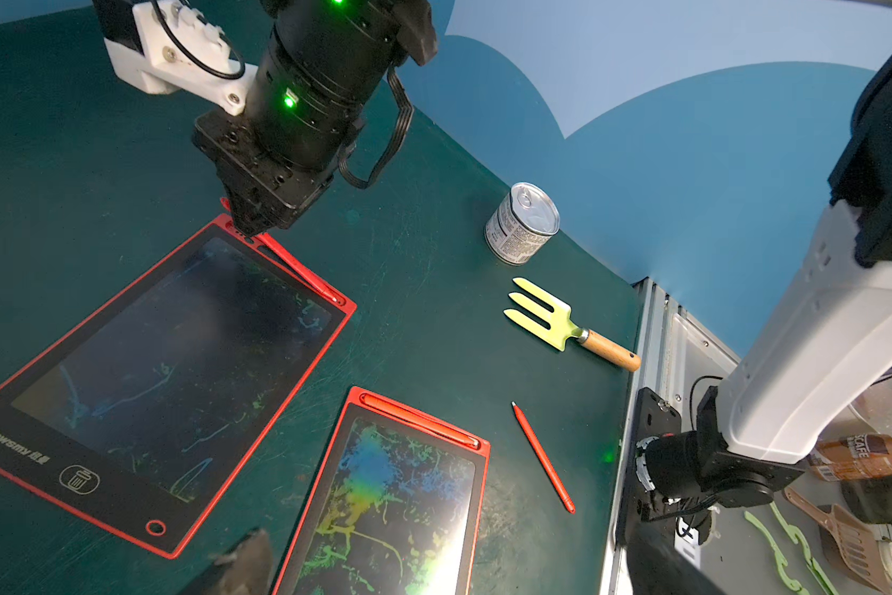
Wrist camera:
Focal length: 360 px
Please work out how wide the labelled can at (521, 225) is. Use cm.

Around 9.3 centimeters

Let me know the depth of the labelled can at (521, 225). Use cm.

Around 41.2 centimeters

